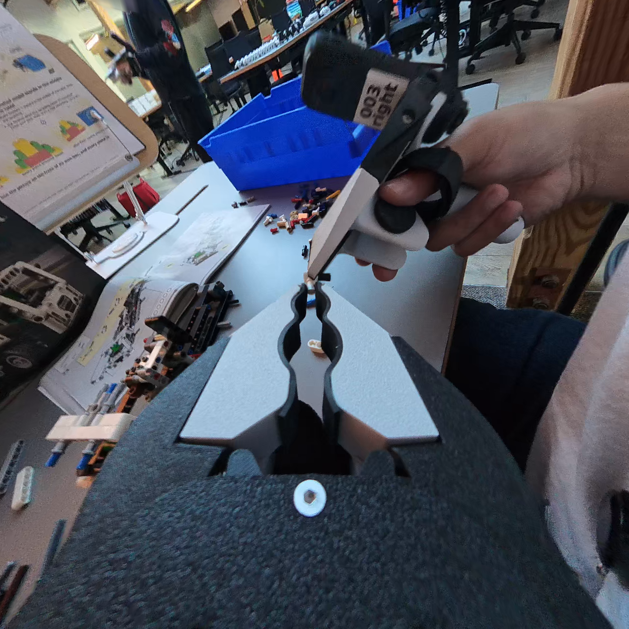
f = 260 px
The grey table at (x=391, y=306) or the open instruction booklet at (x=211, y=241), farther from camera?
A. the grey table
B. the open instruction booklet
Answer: B. the open instruction booklet
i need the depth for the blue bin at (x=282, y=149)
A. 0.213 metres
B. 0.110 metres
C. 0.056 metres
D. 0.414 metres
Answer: D. 0.414 metres
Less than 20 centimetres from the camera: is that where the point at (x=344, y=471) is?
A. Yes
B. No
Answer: A. Yes
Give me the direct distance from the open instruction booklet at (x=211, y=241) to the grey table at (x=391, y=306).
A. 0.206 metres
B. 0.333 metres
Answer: B. 0.333 metres
